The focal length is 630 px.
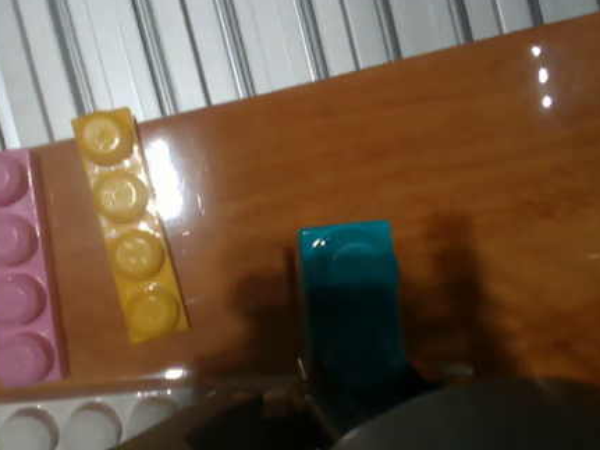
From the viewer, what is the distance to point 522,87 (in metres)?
0.388

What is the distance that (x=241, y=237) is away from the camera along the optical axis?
1.176ft

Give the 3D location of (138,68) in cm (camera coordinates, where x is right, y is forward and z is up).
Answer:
(-9.1, 35.2, 8.8)

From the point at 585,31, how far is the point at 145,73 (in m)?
0.264

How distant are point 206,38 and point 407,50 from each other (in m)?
0.118

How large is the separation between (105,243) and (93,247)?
0.021 meters

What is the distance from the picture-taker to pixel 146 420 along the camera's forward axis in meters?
0.315

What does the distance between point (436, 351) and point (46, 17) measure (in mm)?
294

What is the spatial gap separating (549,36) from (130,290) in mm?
287

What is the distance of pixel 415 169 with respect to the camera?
37.7 centimetres

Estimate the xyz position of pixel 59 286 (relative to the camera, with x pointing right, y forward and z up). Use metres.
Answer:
(-0.133, 0.341, -0.034)

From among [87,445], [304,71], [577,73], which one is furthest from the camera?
[577,73]

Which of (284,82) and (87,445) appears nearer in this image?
(87,445)

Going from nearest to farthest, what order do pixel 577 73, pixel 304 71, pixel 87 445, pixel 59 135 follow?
pixel 87 445 < pixel 59 135 < pixel 304 71 < pixel 577 73

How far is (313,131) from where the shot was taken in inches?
14.43

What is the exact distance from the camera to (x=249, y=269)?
1.178ft

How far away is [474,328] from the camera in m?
0.382

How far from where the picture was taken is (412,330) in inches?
14.80

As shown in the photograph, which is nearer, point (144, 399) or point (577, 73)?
point (144, 399)

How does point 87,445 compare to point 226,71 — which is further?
point 226,71

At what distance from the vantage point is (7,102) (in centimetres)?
34.1

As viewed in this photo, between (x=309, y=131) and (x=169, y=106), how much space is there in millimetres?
82

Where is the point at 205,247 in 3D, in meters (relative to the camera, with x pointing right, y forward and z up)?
(-0.054, 0.355, -0.013)
